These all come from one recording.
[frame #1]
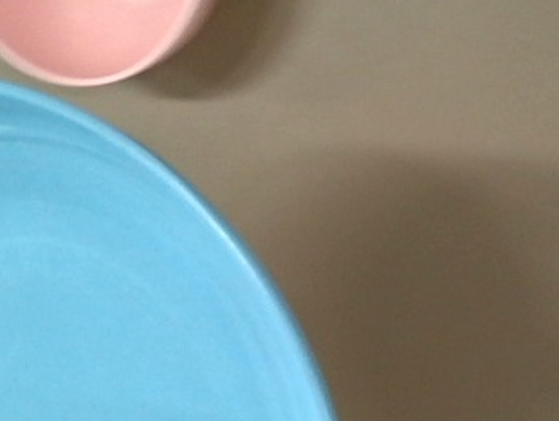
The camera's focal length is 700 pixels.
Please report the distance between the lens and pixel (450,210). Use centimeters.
35.0
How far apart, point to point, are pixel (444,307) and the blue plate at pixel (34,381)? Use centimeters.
22.8
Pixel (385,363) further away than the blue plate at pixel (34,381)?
yes
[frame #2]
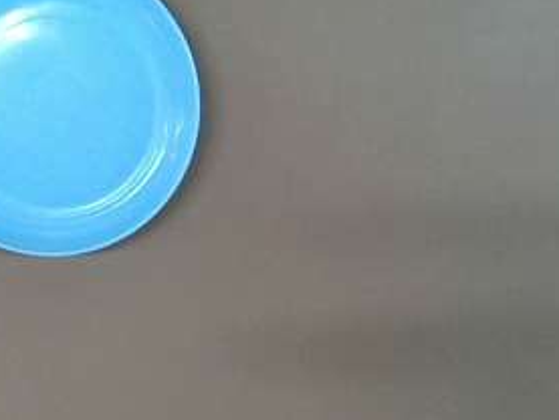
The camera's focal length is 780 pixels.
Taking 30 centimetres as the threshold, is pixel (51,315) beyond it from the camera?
yes
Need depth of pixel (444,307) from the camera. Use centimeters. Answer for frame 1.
35.9
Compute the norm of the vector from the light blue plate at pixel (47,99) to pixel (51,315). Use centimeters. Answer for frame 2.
15.4
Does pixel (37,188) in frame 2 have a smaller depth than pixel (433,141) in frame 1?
no
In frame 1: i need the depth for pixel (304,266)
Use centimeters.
38.6
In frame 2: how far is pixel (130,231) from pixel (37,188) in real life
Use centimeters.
7.1
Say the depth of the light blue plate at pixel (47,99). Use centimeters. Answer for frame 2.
50.9
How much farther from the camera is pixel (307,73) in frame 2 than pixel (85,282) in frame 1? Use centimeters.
36.3
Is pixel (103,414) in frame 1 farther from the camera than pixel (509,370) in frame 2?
no
